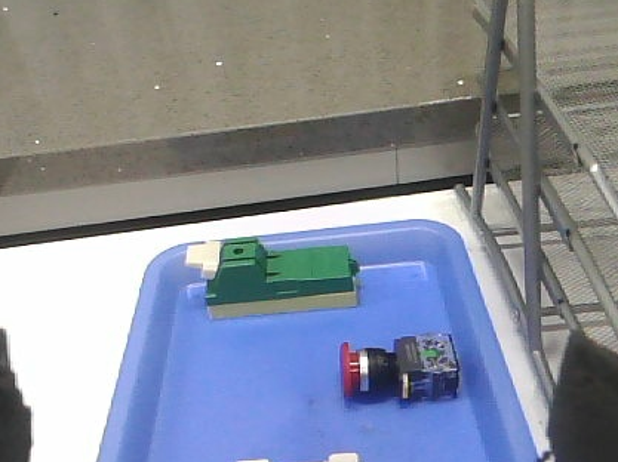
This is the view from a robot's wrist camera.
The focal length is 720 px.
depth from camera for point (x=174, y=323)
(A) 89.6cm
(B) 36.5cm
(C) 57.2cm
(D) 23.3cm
C
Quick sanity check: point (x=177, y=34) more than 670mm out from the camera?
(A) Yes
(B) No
A
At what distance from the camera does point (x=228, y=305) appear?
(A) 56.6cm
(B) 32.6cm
A
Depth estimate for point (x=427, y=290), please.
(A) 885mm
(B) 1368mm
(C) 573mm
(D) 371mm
C
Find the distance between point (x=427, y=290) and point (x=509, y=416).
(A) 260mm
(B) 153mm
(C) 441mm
B
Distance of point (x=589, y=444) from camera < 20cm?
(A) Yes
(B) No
A
